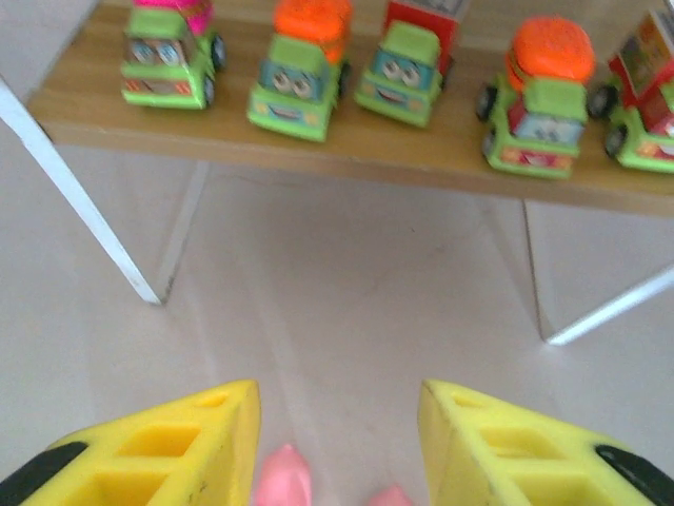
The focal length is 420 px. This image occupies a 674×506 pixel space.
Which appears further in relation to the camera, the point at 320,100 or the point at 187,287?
the point at 187,287

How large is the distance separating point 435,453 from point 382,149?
0.110 meters

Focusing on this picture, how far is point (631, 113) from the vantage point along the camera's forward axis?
0.504 ft

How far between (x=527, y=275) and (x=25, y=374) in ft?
1.170

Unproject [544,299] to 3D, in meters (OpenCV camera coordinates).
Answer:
(0.157, 0.035, 0.308)

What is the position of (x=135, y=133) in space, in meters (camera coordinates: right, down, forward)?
(-0.076, -0.045, 0.156)

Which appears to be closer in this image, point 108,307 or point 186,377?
point 186,377

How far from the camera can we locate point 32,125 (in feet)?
0.500

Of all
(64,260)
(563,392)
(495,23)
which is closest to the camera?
(495,23)

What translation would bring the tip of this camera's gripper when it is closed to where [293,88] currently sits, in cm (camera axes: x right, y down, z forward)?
(-1.6, -9.0, 4.8)

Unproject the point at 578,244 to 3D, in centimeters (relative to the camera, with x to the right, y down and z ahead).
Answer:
(20.0, -0.7, 33.7)

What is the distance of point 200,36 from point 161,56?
21mm

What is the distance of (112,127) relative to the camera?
15.6 centimetres

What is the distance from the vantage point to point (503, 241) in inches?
13.16

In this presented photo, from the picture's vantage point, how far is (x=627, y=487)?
2.12 inches

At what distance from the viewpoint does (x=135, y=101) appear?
0.505 feet

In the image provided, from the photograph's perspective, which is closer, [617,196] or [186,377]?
[617,196]

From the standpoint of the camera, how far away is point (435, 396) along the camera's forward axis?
81 mm

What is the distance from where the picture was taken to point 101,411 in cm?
25.4

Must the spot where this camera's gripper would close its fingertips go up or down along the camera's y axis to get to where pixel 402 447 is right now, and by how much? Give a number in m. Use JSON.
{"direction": "down", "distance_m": 0.087}

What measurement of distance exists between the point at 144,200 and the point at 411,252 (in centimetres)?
21.7

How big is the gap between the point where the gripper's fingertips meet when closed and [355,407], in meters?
0.183

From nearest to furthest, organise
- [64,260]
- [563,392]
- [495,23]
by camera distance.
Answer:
1. [495,23]
2. [563,392]
3. [64,260]

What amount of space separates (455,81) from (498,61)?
0.092 feet

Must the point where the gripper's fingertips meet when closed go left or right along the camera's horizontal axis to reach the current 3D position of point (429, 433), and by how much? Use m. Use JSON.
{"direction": "right", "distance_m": 0.018}

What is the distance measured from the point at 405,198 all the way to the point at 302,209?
8.8cm

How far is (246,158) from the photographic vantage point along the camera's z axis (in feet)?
0.522
